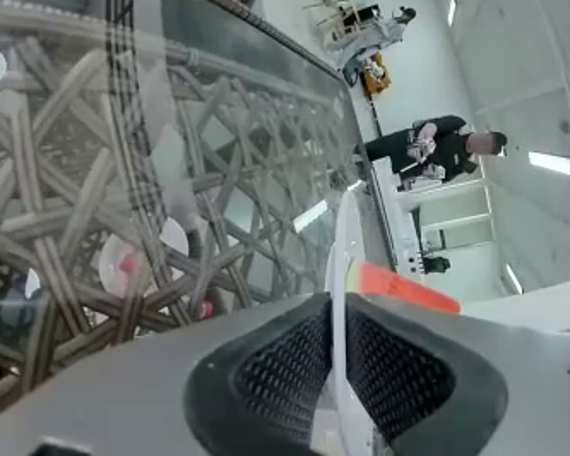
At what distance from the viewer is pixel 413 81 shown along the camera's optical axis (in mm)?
4422

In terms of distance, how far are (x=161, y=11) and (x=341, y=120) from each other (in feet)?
0.91

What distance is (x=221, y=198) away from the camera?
144 mm

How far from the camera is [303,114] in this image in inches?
9.49

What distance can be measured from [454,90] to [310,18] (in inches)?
139.51

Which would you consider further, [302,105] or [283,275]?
[302,105]

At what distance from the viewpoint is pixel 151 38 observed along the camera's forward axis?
0.10 metres

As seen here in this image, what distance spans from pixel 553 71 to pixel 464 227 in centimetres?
439.7

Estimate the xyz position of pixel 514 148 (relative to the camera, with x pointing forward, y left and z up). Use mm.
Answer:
(3144, -3820, 1170)

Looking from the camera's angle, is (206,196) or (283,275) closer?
(206,196)

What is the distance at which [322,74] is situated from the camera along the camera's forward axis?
0.933 feet

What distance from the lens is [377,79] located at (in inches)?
182.92

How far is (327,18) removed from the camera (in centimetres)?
345.0

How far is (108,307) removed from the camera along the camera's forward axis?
0.288 feet

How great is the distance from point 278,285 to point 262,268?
0.061 ft

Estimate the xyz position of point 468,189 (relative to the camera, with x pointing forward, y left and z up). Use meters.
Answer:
(4.978, -4.179, 0.732)

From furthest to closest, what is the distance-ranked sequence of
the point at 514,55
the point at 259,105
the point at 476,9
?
the point at 476,9
the point at 514,55
the point at 259,105

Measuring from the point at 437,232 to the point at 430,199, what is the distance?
0.85 meters

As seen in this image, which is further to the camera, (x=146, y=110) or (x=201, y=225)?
(x=201, y=225)

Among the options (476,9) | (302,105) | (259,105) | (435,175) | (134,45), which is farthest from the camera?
(476,9)

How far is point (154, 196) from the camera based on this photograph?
108 mm

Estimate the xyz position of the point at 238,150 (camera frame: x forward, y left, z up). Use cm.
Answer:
(15.9, 3.0, 4.8)

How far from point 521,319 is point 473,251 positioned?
4995 mm
